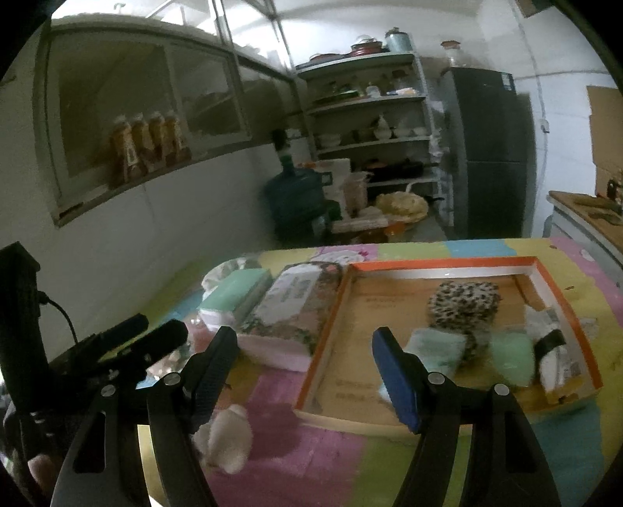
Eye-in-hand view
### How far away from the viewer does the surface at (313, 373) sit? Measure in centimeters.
20.5 cm

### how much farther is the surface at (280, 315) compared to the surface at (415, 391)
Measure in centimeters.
16.7 cm

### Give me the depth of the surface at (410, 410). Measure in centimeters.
6.7 cm

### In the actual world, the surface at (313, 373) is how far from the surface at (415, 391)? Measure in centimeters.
14.9 cm

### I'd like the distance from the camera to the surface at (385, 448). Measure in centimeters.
14.2 cm

